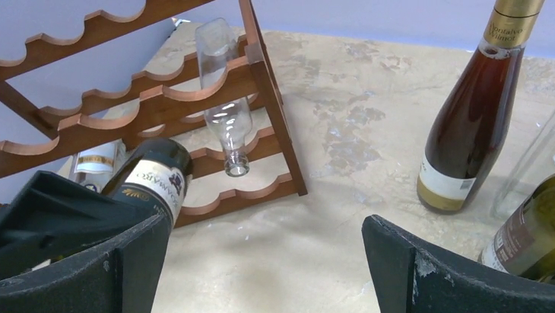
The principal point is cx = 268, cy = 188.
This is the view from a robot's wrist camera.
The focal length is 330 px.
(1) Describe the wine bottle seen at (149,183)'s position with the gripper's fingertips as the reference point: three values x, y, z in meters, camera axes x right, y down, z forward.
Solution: -0.108, -0.020, 0.155
